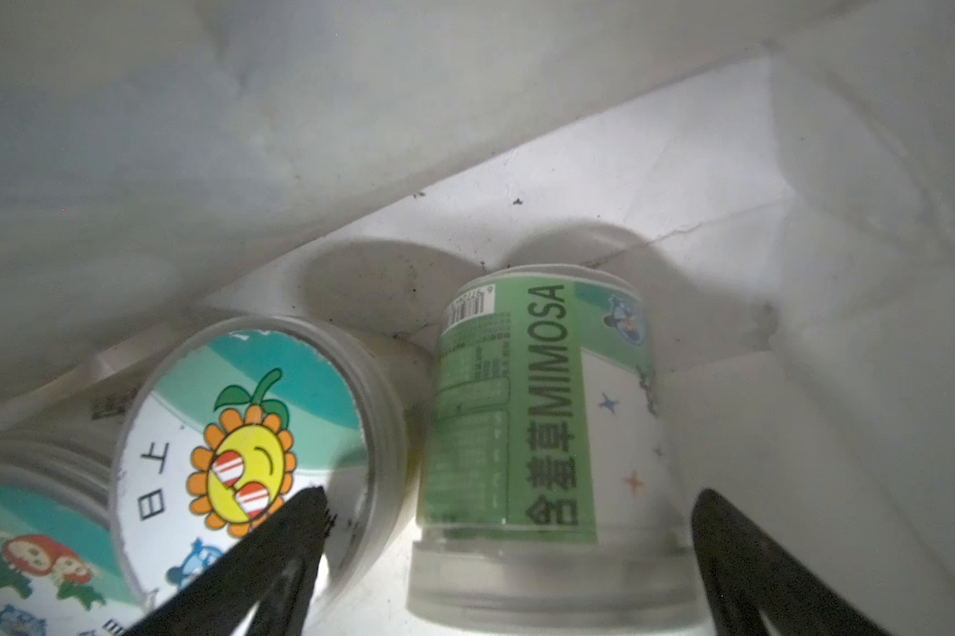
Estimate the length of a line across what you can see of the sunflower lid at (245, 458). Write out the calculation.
Actual size ≈ 6.9 cm
Edges: (115, 470), (365, 448)
Size in pixels = √((365 - 115)² + (470 - 448)²) = 251 px
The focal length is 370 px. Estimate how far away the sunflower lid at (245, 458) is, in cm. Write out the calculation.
Depth = focal length × actual size / size in pixels = 370 × 6.9 / 251 = 10.2 cm
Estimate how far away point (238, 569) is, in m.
0.07
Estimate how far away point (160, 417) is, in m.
0.10
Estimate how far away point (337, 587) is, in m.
0.09
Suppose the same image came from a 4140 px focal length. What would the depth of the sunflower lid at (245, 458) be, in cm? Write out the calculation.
Depth = focal length × actual size / size in pixels = 4140 × 6.9 / 251 = 113.8 cm
